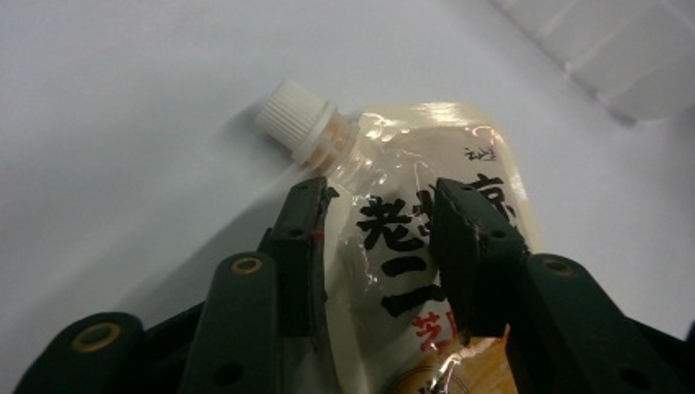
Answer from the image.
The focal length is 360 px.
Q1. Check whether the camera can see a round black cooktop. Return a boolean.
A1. false

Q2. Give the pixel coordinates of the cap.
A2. (x=287, y=112)

